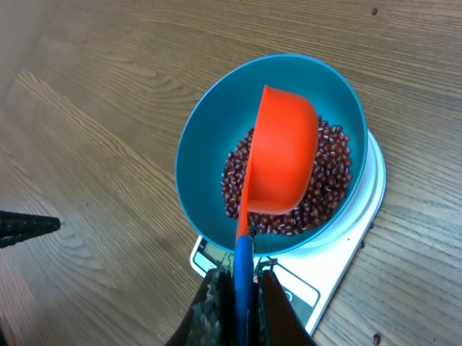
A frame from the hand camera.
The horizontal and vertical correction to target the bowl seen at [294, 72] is 0.04 meters right and 0.04 meters up.
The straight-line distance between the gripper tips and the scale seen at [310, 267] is 0.20 meters.
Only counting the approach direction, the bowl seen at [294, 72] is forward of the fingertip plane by 0.21 meters.
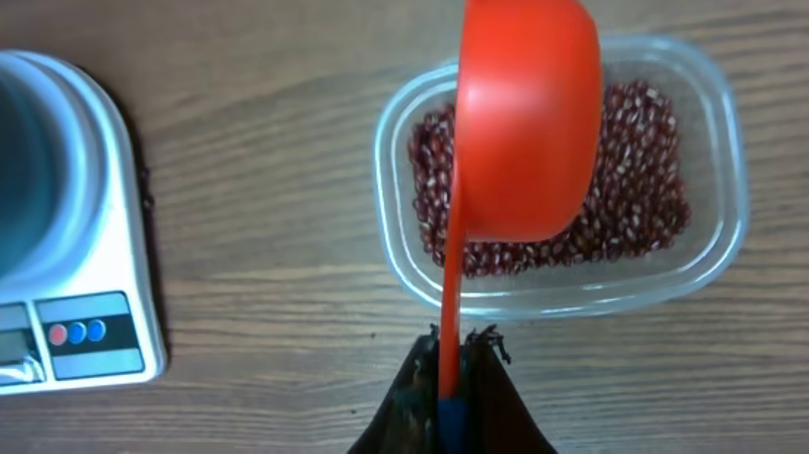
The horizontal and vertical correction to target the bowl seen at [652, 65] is 0.08 meters right and 0.03 meters up.
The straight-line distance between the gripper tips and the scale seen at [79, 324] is 0.33 meters.
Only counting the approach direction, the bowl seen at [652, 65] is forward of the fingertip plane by 0.14 meters.
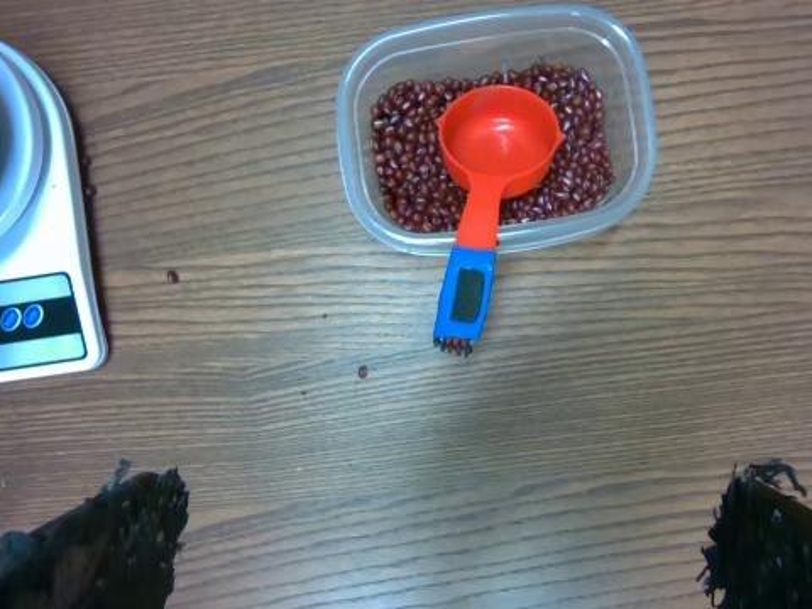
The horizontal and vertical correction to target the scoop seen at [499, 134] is 0.02 meters right and 0.03 meters up.
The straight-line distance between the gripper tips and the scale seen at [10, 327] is 0.37 meters.
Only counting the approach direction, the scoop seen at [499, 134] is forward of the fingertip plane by 0.25 meters.
